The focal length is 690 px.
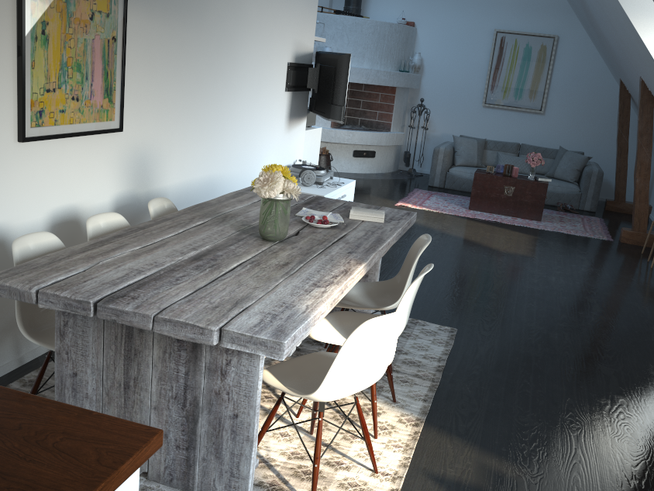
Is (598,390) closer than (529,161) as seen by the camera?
Yes

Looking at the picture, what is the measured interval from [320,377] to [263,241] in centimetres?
78

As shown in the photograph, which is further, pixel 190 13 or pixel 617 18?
pixel 617 18

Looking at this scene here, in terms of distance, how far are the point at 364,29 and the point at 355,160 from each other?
196 centimetres

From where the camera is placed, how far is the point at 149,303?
92.9 inches

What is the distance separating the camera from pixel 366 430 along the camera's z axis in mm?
2814

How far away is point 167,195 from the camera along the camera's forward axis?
461 centimetres

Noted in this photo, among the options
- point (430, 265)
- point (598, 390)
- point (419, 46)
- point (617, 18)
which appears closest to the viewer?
point (430, 265)

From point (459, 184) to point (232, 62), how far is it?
567 cm

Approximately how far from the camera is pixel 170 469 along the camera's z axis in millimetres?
2634

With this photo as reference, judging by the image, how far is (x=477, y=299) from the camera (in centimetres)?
532

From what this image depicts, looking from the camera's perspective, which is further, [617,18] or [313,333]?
[617,18]

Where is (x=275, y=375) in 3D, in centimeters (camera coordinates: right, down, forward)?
(-20, 52, 273)

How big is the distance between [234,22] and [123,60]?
149 cm

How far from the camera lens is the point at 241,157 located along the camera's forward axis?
18.6 feet

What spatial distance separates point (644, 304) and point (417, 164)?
6.32 m

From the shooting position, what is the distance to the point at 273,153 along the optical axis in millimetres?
6356

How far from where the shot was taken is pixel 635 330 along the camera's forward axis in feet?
16.4

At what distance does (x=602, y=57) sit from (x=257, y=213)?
835cm

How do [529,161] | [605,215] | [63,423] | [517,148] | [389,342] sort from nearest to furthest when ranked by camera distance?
[63,423] < [389,342] < [529,161] < [605,215] < [517,148]

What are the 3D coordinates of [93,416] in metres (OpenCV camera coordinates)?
(-0.46, 0.34, 1.38)

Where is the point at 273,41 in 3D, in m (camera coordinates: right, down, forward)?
(-0.45, -1.74, 5.88)

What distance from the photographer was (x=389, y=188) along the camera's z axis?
31.9ft
